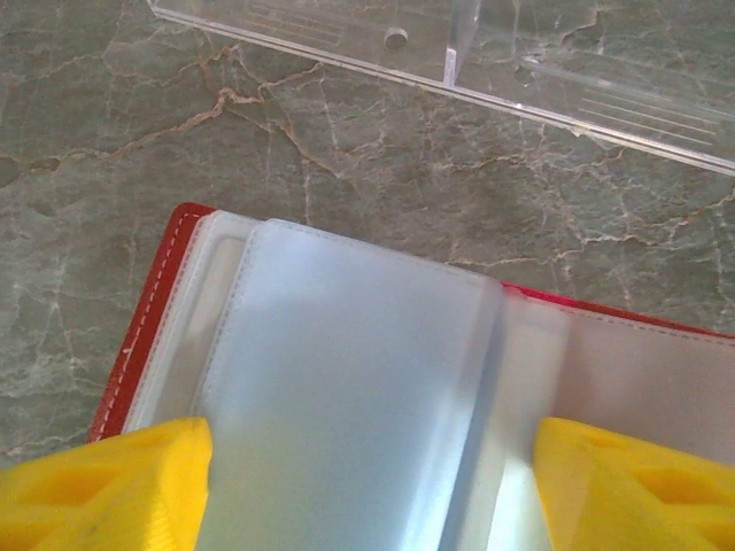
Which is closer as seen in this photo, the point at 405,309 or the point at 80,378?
the point at 405,309

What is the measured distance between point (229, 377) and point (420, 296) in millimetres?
45

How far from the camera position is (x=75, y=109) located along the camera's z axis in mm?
138

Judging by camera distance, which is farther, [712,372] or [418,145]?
[418,145]

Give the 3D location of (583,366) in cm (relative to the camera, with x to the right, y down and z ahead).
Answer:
(4.7, 2.1, 9.8)

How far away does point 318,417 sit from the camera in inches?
3.69

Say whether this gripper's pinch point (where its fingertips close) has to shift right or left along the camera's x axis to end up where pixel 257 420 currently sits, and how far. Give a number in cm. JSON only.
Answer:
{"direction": "left", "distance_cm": 2.5}

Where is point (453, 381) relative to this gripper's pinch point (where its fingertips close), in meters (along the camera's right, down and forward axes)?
(0.016, -0.012, 0.000)

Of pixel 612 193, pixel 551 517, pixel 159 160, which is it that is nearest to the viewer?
pixel 551 517

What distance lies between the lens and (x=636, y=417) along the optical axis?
96mm

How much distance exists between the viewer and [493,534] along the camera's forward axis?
0.284 ft

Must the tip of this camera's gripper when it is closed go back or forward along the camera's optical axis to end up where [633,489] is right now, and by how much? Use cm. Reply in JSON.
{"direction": "back", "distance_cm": 3.0}

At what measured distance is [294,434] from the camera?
0.094 metres

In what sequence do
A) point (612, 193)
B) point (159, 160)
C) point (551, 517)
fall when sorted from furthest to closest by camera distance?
point (159, 160), point (612, 193), point (551, 517)

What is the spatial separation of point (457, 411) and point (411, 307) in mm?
23

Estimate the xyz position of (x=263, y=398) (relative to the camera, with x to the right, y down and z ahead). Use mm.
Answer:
(-23, 27, 96)

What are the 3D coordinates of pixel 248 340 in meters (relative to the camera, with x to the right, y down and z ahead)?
(-0.027, 0.015, 0.099)

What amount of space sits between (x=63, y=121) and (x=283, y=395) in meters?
0.114

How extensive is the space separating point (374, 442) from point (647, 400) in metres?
0.060

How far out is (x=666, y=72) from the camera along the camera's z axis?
113 mm

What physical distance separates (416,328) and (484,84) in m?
0.069

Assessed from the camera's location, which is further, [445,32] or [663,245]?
[445,32]

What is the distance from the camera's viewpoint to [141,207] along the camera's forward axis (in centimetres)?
12.7

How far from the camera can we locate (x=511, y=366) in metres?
0.095

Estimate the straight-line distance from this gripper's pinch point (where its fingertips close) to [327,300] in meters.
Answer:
0.031

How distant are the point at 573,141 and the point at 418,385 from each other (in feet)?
0.238

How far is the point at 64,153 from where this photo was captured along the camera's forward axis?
0.135 m
